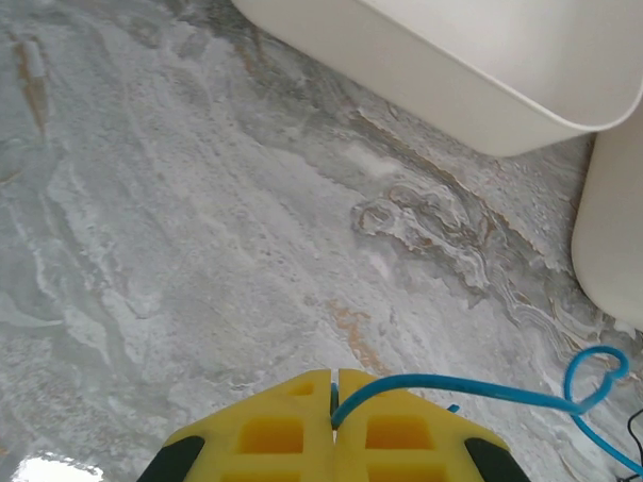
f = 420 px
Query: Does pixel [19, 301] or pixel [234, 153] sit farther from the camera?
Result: pixel [234, 153]
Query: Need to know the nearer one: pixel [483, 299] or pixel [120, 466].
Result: pixel [120, 466]
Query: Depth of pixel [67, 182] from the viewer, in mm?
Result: 210 millimetres
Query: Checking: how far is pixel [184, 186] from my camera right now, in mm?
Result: 226 millimetres
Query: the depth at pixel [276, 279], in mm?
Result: 234 millimetres
